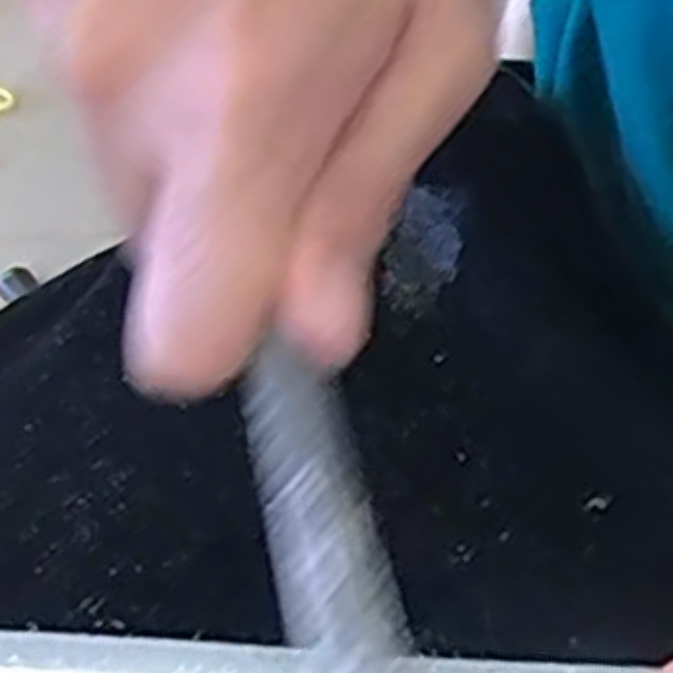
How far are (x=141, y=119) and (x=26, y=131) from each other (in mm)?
637

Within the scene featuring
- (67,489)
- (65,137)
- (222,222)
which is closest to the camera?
(222,222)

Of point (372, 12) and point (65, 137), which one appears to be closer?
point (372, 12)

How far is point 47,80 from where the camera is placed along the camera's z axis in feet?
2.610

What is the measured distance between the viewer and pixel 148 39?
0.552ft

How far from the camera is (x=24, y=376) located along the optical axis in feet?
0.812

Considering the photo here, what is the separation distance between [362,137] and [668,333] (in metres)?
0.183

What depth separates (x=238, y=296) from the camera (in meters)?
0.170

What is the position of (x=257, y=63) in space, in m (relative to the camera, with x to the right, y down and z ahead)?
(-0.011, -0.040, 0.165)

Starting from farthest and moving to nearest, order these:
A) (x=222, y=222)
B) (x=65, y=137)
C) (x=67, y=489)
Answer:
(x=65, y=137) → (x=67, y=489) → (x=222, y=222)

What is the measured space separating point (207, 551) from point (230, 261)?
91 mm

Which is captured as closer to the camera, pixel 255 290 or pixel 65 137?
pixel 255 290

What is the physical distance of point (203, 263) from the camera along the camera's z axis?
0.168 m

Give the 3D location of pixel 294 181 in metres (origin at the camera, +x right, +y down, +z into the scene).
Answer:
(-0.006, -0.023, 0.170)

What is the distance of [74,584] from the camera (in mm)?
217

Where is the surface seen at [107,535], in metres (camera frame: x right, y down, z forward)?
(-0.045, 0.039, 0.226)

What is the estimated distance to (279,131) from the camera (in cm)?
16.7

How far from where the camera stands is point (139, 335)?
175mm

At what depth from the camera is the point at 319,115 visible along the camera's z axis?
17.1cm

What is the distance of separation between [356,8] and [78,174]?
0.603m

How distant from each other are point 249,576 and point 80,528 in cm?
4.0

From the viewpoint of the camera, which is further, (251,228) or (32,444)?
(32,444)

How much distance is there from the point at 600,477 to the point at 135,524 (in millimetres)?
153
